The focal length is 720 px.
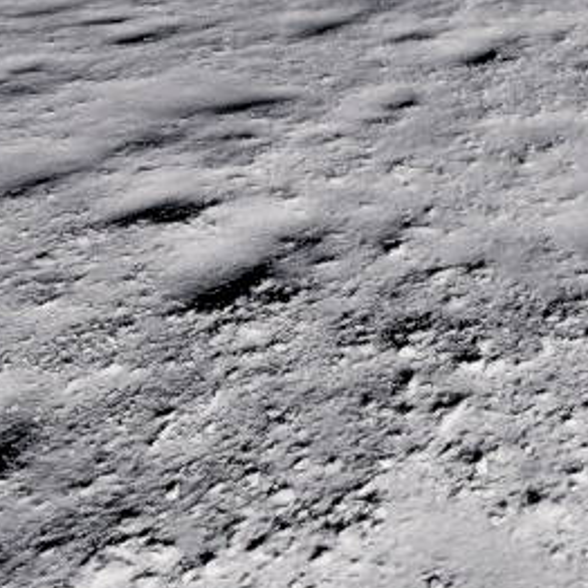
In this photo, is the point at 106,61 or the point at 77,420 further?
the point at 106,61

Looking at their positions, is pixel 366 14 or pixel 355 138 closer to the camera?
pixel 355 138

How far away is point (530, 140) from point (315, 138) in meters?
1.55

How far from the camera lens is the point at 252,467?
2605 millimetres

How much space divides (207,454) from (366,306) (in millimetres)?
1070

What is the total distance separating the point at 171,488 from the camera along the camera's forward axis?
102 inches

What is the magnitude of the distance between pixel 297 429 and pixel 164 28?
7322 mm

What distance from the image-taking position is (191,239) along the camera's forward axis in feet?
13.7

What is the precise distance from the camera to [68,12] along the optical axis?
988 centimetres

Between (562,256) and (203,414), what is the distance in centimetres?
190

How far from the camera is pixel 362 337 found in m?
3.16

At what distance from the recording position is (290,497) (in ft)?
8.05

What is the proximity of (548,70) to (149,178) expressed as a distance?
353 centimetres

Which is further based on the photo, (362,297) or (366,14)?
(366,14)

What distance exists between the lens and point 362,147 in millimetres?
5061

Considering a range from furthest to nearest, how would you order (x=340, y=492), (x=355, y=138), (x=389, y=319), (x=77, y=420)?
(x=355, y=138) > (x=389, y=319) > (x=77, y=420) > (x=340, y=492)

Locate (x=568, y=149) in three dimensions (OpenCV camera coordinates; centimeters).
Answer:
(183, -96, 455)

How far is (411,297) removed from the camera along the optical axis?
336 centimetres

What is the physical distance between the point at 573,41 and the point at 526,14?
1189 millimetres

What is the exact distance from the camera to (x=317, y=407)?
9.25ft

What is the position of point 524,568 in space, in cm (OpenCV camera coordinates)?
(70, 83, 207)

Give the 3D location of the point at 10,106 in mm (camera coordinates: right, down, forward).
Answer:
(-2434, -1646, 6750)

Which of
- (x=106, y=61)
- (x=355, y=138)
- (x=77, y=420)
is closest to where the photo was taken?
(x=77, y=420)
